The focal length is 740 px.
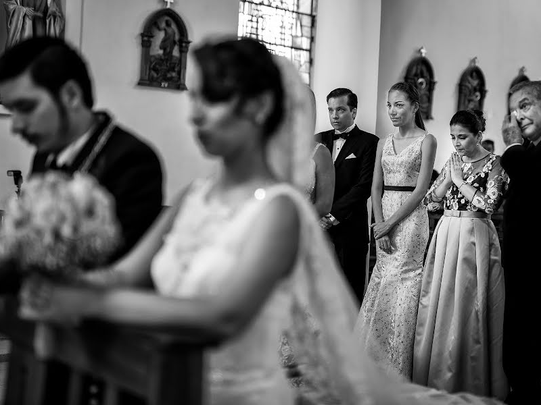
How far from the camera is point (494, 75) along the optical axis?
13643 millimetres

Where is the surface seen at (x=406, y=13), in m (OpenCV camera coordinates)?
(2.19, -3.06, 12.04)

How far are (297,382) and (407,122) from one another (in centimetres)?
245

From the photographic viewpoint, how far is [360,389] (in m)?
1.97

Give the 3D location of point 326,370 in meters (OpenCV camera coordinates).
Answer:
(0.15, 0.46, 2.04)

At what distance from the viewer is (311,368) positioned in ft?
7.04

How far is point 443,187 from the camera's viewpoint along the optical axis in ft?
17.1

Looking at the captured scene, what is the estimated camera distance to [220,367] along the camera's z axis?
1798 mm

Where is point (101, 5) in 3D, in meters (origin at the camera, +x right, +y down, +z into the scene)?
(-1.87, -2.18, 8.21)

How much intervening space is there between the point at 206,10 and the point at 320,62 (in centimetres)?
225

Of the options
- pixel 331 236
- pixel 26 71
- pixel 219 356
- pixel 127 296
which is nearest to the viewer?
pixel 127 296

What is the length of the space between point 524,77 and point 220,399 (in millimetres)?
13532

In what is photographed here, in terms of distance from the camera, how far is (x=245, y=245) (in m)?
1.63

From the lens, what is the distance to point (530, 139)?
426 centimetres

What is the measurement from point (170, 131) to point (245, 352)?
290 inches

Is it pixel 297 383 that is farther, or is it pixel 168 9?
pixel 168 9

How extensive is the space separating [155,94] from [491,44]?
7.35 metres

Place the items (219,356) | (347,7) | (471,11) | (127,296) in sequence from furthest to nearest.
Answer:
(471,11) > (347,7) > (219,356) > (127,296)

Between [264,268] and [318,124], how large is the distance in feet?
29.9

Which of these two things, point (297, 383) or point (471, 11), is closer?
point (297, 383)

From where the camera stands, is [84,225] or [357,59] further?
[357,59]

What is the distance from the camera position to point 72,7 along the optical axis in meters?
7.91

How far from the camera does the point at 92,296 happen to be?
5.04ft
